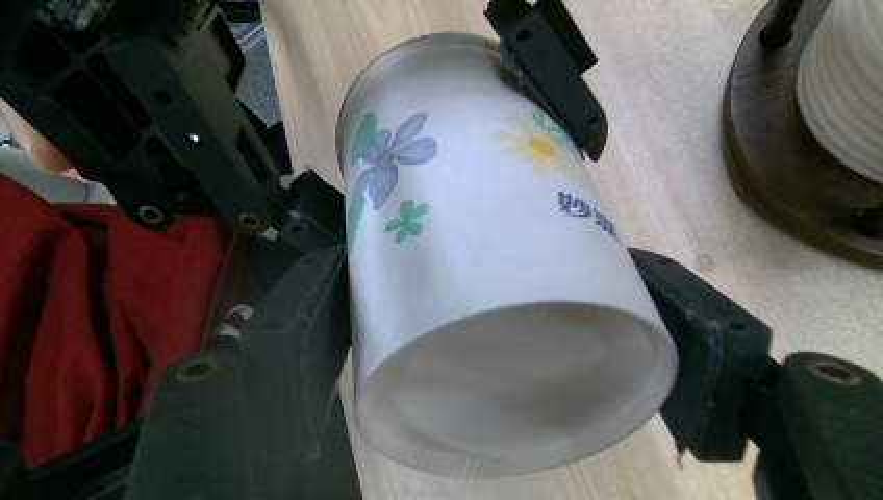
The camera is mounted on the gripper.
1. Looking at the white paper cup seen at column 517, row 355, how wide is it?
42 millimetres
